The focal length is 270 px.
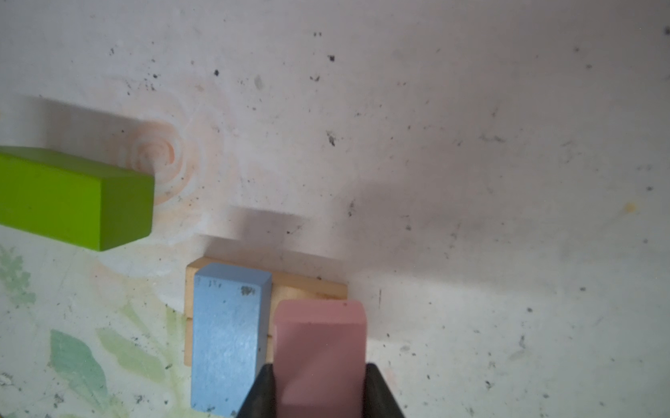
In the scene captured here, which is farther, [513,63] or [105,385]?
[105,385]

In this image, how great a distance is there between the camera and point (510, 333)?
12.9 cm

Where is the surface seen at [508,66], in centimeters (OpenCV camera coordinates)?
(6.8, -5.3, 11.5)

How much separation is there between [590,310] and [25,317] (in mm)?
297

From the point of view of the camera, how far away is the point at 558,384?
13.1 centimetres

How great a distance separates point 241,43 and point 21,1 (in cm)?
10.6

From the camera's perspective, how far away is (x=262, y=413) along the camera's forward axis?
0.068m

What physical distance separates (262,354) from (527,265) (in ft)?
0.402

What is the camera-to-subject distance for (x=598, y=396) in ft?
0.430

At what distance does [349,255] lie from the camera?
128 millimetres

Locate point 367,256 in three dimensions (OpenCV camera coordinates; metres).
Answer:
(0.015, 0.022, 0.128)

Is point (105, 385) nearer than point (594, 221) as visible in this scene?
No

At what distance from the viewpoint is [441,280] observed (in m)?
0.128

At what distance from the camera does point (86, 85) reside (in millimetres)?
124

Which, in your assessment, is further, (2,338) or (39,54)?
(2,338)

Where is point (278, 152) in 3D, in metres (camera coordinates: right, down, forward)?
(-0.027, -0.024, 0.124)

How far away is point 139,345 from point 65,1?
162mm

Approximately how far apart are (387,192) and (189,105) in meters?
0.098

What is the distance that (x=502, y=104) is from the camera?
117 millimetres

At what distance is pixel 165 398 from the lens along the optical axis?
0.477ft

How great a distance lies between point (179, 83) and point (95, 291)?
0.115m
